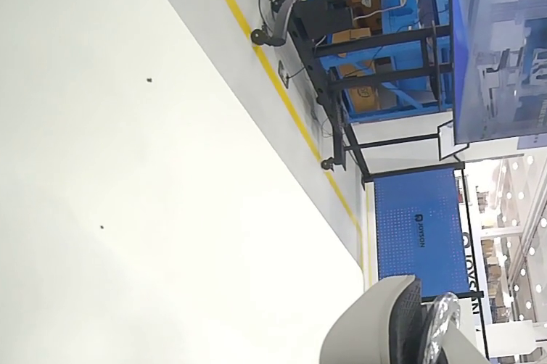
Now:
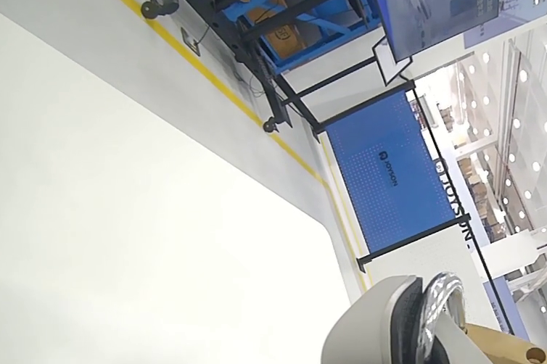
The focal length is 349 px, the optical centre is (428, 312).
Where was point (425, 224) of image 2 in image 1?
[439, 289]
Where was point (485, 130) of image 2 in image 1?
[513, 221]
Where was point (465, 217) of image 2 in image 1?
[478, 293]
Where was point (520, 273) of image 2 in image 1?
[514, 360]
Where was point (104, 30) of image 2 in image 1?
[214, 40]
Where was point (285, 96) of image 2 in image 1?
[348, 143]
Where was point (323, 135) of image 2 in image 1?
[369, 185]
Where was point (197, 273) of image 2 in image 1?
[257, 287]
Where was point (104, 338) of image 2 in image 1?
[169, 327]
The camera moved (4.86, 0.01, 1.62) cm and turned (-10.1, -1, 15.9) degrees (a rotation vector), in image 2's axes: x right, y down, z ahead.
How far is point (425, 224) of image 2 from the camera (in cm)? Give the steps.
In image 1: (439, 289)
Lens distortion: small
Corrected for the turn = (439, 289) rotated by (10.1, 1, -15.9) degrees = (430, 224)
Parallax in x = 430 - 425 = 5 px, too small to triangulate
Depth by eye ≈ 322.7 cm
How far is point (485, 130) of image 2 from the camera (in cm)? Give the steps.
In image 1: (513, 221)
Lens distortion: small
Corrected for the turn = (513, 221) rotated by (10.1, 1, -15.9) degrees = (486, 129)
Parallax in x = 486 - 485 = 1 px, too small to triangulate
Depth by eye ≈ 715.5 cm
